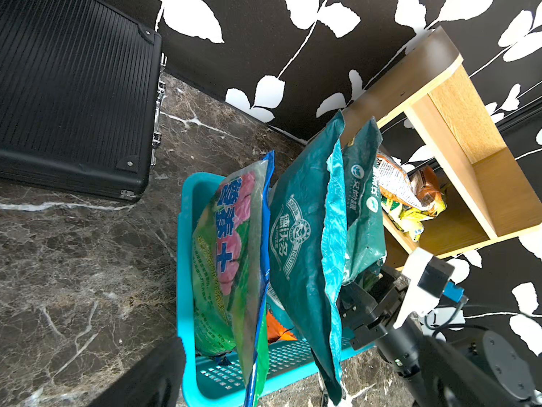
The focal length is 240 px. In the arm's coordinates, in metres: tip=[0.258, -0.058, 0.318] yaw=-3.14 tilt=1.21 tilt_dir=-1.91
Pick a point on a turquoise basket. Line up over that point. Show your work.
Turquoise basket: at (211, 383)
Where the gripper would land: (132, 379)
Offset right in the picture ≈ 0.066 m
Offset up in the picture ≈ -0.004 m
Picture right, in the arm's axes = (cos(yaw), sin(yaw)) = (cos(-3.14), sin(-3.14)) = (-1.000, -0.002)
Picture up, in the arm's axes = (-sin(yaw), cos(yaw)) = (0.002, -1.000)
Move = offset right × picture right + offset up × picture up = 0.066 × (-1.000, -0.002) + (-0.004) × (0.002, -1.000) = (-0.066, 0.004) m
Target = tip + move = (0.258, -0.058) + (-0.066, 0.004) = (0.192, -0.054) m
Distance to move = √((-0.066)² + 0.004²) = 0.066 m
Lined up already (within 0.02 m)? 0.066 ≥ 0.02, so no
